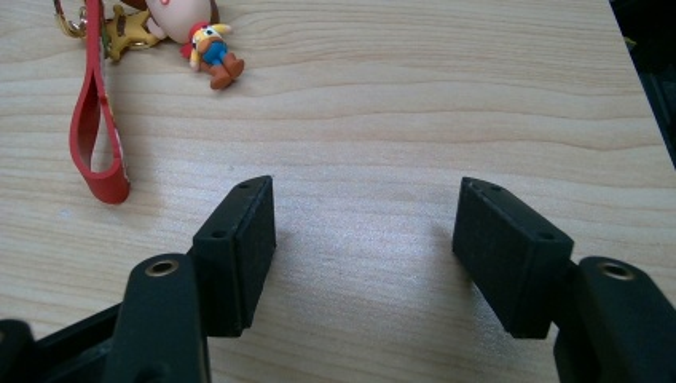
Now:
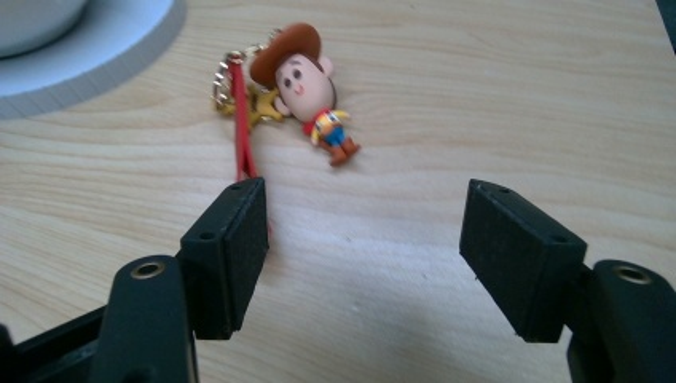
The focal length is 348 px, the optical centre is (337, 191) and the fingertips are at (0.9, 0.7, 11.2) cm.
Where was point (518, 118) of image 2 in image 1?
[431, 29]
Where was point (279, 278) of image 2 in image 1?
[143, 218]
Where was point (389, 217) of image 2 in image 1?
[282, 140]
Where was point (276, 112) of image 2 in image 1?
[148, 35]
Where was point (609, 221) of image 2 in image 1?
[527, 124]
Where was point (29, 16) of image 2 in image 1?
out of view
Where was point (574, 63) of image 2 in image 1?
out of view
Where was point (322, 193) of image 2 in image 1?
[203, 121]
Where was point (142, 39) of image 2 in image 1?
out of view
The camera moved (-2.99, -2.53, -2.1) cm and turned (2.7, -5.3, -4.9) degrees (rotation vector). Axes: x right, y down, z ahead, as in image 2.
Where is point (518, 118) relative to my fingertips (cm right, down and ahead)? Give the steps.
Match in image 1: (431, 29)
Lens distortion: small
Without the rotation = (431, 29) rotated by (-2.7, 5.3, 4.9) degrees = (477, 54)
Shift in y = 54 - 118 = -64 px
Pixels from centre = 54 - 191 = -137 px
Depth = (focal length × move down - pixels from centre × move ahead) / shift = (348 × (-2.53) - (-137) × (-2.1)) / (-64) = (-880.44 - 287.7) / (-64) = -1168.14 / (-64) = 18.3 cm
Right of the camera = (x - centre x) × depth / focal length = (518 - 337) × 18.3 / 348 = 9.5 cm
Down from the camera = (y - centre y) × depth / focal length = (118 - 191) × 18.3 / 348 = -3.8 cm
From the fingertips = (right, down, depth) - fingertips = (9.5, -3.8, 18.3) - (0.9, 0.7, 11.2) = (8.6, -4.5, 7.1) cm
Would closing now pinch that exact spot? no
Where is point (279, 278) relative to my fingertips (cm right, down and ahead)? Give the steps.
Match in image 1: (143, 218)
Lens distortion: small
Without the rotation = (143, 218) rotated by (-2.7, 5.3, 4.9) degrees = (180, 218)
Shift in x = 180 - 279 = -99 px
Pixels from centre = 180 - 337 = -157 px
Depth = (focal length × move right - pixels from centre × move ahead) / shift = (348 × (-2.99) - (-157) × (-2.1)) / (-99) = (-1040.52 - 329.7) / (-99) = -1370.22 / (-99) = 13.8 cm
Right of the camera = (x - centre x) × depth / focal length = (279 - 337) × 13.8 / 348 = -2.3 cm
Down from the camera = (y - centre y) × depth / focal length = (278 - 191) × 13.8 / 348 = 3.5 cm
From the fingertips = (right, down, depth) - fingertips = (-2.3, 3.5, 13.8) - (0.9, 0.7, 11.2) = (-3.2, 2.8, 2.6) cm
Would closing now pinch that exact spot? no
